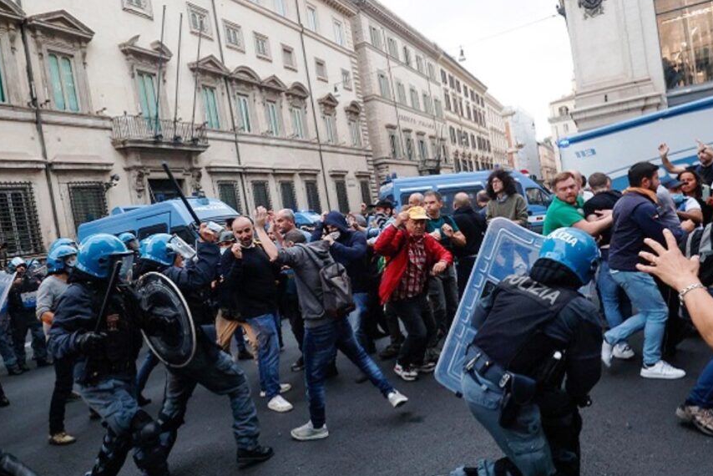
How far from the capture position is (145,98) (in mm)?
19751

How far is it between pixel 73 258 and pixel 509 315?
17.1ft

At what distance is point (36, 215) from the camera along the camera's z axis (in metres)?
15.4

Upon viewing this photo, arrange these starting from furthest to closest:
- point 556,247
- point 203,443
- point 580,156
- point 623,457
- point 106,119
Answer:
point 106,119 > point 580,156 > point 203,443 > point 623,457 > point 556,247

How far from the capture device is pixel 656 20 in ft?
54.6

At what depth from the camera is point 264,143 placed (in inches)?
995

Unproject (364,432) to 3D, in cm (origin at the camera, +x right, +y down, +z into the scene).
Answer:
(6, 157, 444)

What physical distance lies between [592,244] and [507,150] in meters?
80.4

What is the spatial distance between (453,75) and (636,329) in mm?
52514

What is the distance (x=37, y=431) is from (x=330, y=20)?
31054 mm

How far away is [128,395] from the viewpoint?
3.51 metres

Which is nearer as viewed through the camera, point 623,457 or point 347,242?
point 623,457

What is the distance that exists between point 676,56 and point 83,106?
18.2 m

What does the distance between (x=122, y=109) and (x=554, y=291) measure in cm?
1889

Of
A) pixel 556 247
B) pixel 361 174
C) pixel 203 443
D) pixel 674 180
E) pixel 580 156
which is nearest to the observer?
pixel 556 247

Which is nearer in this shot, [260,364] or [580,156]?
[260,364]

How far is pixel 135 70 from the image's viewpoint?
1929 centimetres

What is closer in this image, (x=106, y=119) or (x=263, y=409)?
(x=263, y=409)

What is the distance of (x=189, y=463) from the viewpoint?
14.1 feet

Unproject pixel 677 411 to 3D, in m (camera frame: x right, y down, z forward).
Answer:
(2.23, 1.20, 3.88)

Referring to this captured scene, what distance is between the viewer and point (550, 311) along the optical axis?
7.99 feet

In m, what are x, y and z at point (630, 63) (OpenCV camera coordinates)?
(8.18, -5.19, 16.77)

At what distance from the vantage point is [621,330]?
4.99 m
